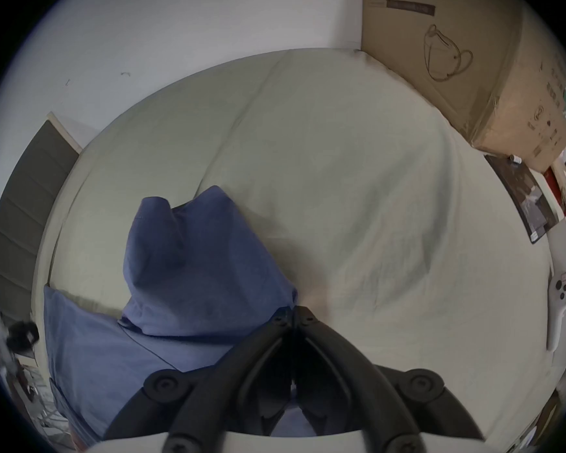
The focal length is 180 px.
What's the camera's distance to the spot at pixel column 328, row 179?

Maybe 6.4 in.

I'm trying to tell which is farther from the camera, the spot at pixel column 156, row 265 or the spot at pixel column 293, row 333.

the spot at pixel column 156, row 265

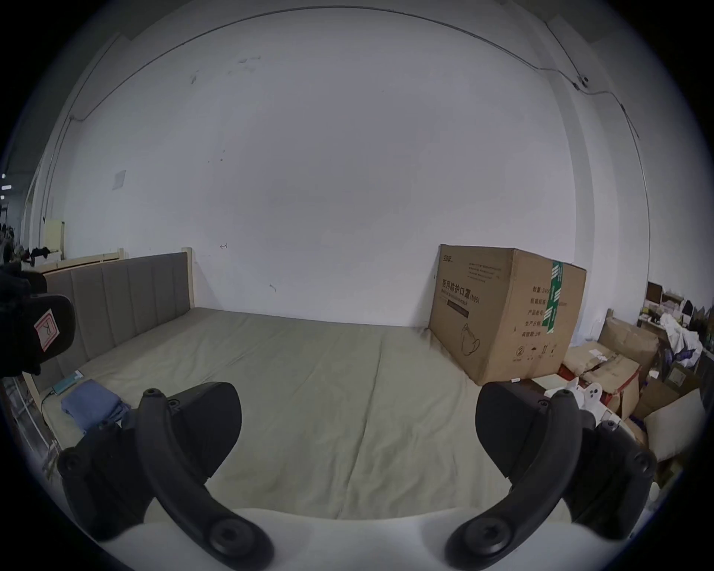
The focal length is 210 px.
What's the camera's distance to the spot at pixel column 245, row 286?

Maybe 43.9 in.

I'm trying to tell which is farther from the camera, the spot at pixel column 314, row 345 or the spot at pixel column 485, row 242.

the spot at pixel column 485, row 242

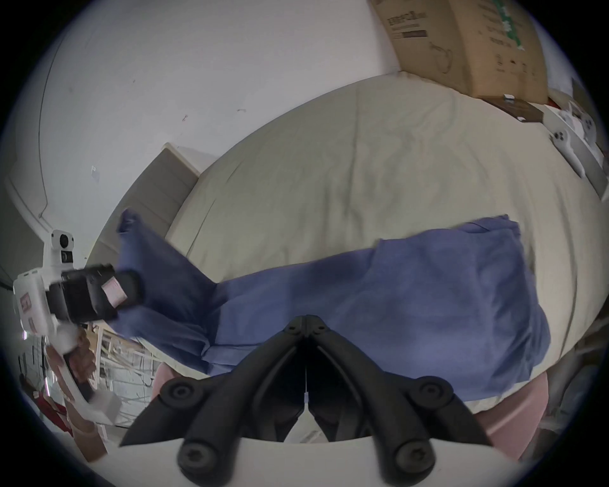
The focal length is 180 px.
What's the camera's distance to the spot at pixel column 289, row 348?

Maybe 2.8 in.

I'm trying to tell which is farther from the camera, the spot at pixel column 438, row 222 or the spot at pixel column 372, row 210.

the spot at pixel column 372, row 210

